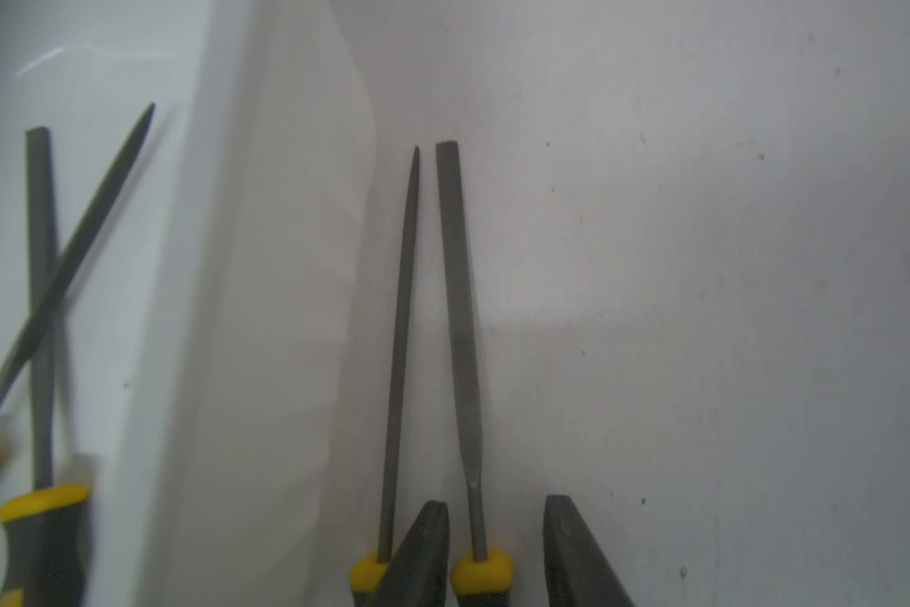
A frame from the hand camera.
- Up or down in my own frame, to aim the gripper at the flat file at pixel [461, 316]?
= up
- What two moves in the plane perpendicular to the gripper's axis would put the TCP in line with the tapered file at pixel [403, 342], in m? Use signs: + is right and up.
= (-0.026, 0.033)
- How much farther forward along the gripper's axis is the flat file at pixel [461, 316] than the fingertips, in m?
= 0.032
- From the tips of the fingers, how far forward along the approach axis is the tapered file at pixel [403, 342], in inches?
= 1.2
